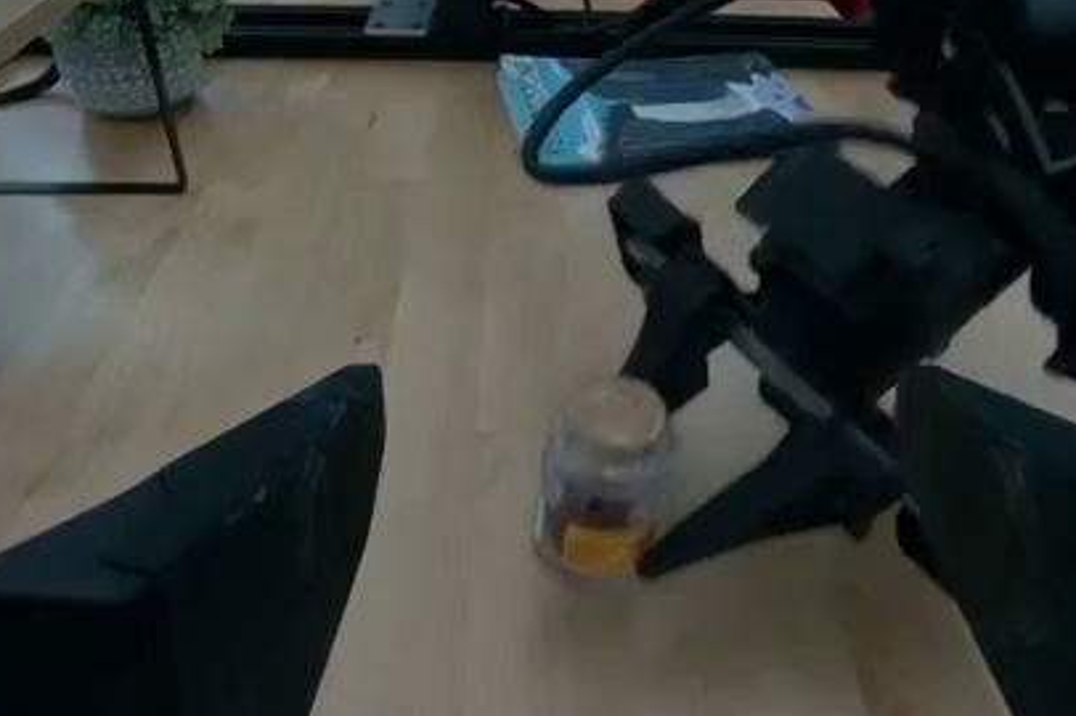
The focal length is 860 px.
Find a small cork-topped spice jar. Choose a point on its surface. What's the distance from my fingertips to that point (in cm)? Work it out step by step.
Where the fingertips would meet: pixel (645, 409), depth ≈ 11.0 cm
Small cork-topped spice jar: pixel (608, 438), depth ≈ 24.8 cm
Forward = object depth − fingertip depth = 24.8 − 11.0 = 13.8 cm
Right of the fingertips ≈ 0.2 cm
Down from the fingertips ≈ 3.3 cm
Total distance = √(forward² + right² + down²) = √(13.8² + 0.2² + 3.3²) = 14.2 cm
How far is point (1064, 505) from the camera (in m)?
0.08
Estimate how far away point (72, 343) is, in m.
0.39
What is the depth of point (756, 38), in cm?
71.8
